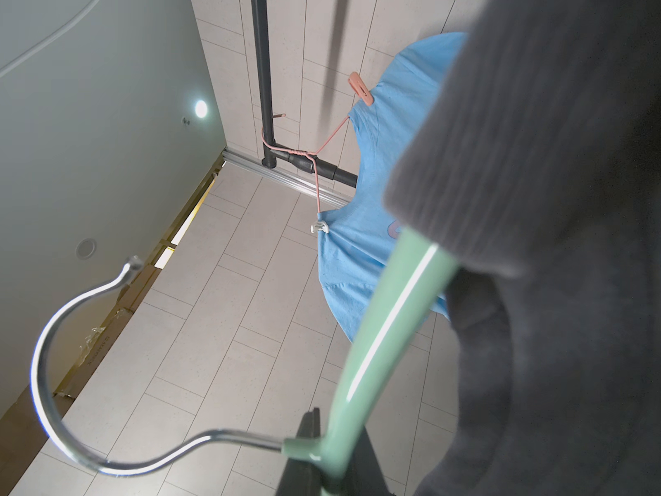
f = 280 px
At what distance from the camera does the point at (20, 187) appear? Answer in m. Looks like 1.200 m.
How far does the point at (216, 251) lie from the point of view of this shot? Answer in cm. About 76.1 cm from the camera.
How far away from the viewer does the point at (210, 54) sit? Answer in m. Its depth is about 0.627 m.
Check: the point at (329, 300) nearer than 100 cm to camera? Yes
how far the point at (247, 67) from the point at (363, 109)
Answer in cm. The distance is about 32.4 cm.
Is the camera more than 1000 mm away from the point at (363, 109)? No
